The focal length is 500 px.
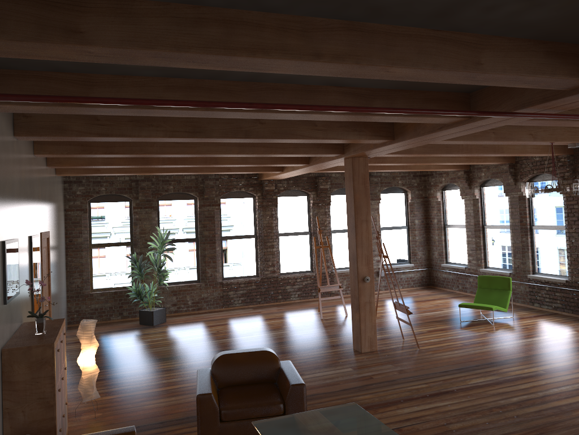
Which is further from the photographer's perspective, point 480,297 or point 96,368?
point 480,297

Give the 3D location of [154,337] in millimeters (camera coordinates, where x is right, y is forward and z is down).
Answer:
(-2574, 9519, 2713)

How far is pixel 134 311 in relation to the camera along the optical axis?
11.3 meters

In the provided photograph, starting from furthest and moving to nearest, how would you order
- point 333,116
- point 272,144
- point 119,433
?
point 272,144 > point 333,116 > point 119,433

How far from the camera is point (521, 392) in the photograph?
592 centimetres

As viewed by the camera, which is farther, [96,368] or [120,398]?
[120,398]

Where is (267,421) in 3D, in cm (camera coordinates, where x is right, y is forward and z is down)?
(-18, 405, 183)

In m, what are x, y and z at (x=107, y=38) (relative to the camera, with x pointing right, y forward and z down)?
(-0.94, 2.57, -0.80)

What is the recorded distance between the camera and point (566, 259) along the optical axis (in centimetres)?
1005

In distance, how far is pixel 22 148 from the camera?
18.2ft

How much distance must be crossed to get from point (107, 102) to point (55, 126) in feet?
7.15

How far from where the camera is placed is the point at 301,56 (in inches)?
116

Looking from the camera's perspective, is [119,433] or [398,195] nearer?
[119,433]

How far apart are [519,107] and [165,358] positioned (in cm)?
635

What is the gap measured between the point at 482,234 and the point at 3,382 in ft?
35.3

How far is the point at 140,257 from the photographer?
1058 cm

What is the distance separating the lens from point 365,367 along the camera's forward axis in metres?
7.14

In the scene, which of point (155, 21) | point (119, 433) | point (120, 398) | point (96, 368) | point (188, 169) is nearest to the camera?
point (155, 21)

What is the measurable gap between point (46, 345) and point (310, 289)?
897 cm

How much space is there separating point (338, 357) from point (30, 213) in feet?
15.7

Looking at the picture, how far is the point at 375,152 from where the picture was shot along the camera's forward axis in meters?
7.49

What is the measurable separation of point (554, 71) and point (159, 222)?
9.66m

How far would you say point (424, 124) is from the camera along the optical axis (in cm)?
593
